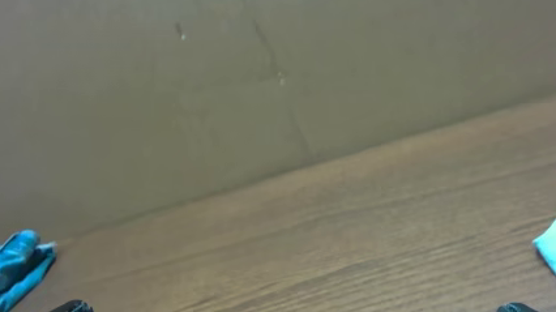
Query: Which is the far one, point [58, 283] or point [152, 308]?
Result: point [58, 283]
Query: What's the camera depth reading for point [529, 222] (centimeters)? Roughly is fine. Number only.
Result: 36
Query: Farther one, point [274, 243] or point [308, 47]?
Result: point [308, 47]
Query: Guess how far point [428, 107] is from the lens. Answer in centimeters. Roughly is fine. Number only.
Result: 60
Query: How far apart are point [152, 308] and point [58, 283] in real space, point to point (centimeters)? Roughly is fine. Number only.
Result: 23
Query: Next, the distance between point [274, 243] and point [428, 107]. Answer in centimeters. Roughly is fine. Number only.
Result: 30
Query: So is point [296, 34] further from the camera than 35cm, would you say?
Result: Yep
